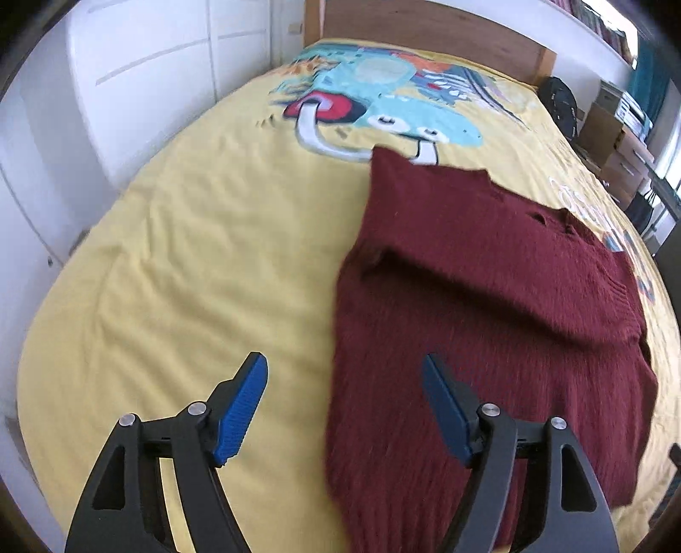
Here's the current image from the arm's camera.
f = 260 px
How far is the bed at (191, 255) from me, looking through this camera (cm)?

26.2 centimeters

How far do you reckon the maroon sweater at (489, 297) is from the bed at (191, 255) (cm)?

32.0 centimeters

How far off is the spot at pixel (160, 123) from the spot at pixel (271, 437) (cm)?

106.5 centimeters

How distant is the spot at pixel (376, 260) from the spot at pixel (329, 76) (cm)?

80.5 centimeters

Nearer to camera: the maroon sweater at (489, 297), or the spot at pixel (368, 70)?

the maroon sweater at (489, 297)

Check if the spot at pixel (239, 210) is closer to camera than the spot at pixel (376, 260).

no

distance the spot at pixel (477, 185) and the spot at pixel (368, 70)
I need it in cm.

83.1 centimeters

